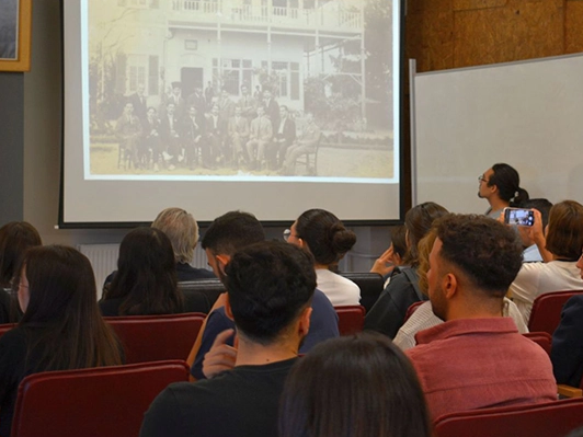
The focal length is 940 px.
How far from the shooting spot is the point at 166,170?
23.3ft

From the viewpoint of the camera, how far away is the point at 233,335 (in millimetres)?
2293

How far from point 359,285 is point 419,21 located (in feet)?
13.3

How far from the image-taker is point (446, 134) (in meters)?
7.01

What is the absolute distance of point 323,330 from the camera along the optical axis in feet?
8.69

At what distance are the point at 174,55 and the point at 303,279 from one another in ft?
18.0

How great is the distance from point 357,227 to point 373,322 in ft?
13.9

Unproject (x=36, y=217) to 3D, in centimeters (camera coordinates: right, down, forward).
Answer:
(-197, -1, 742)

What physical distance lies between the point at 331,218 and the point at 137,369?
140 cm

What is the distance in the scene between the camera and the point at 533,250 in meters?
4.63

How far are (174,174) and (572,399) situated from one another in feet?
17.8

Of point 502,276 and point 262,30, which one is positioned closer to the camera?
point 502,276

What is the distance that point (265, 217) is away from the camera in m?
7.15

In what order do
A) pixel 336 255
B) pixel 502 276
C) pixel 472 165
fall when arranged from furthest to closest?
pixel 472 165
pixel 336 255
pixel 502 276

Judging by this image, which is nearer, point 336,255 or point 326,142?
point 336,255

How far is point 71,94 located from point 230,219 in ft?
13.4

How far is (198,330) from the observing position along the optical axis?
3.11 m

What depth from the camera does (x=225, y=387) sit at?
1.70 metres

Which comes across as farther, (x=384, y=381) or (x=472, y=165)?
(x=472, y=165)

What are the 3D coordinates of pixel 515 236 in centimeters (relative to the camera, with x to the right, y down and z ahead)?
(53, 4, 221)

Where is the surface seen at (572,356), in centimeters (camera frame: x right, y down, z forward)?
(89, 44, 297)

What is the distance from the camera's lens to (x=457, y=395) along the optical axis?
1962 millimetres

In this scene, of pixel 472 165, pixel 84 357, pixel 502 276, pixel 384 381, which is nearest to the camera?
pixel 384 381
